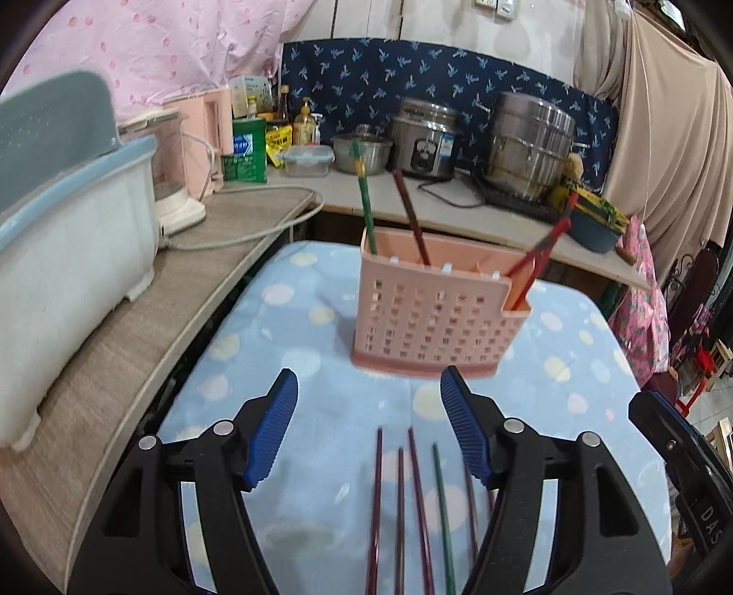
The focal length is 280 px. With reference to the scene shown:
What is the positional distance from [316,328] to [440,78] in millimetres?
1034

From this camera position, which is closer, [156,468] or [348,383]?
[156,468]

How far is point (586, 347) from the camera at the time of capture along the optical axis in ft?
1.214

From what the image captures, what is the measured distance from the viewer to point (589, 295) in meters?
0.741

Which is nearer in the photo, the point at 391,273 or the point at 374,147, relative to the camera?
the point at 391,273

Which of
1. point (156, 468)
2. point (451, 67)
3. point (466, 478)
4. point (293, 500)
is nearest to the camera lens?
point (156, 468)

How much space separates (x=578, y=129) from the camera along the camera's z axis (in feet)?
2.486

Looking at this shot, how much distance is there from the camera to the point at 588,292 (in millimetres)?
735

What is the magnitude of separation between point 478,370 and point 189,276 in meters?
0.387

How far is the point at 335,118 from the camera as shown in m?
1.007

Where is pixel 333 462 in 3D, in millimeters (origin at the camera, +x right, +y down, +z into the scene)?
(-32, 155, 229)

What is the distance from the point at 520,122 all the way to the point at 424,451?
0.815m

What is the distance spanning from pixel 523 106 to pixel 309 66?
83.2 cm

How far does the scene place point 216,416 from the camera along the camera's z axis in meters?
0.244

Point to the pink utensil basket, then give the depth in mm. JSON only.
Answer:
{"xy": [435, 316], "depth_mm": 260}

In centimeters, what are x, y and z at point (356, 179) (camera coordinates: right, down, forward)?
(-3.2, -34.3, 77.4)

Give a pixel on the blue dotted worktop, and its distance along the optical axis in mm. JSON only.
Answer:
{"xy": [573, 412], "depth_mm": 273}

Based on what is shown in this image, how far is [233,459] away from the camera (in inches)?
2.49

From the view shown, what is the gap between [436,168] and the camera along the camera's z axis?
2.631ft
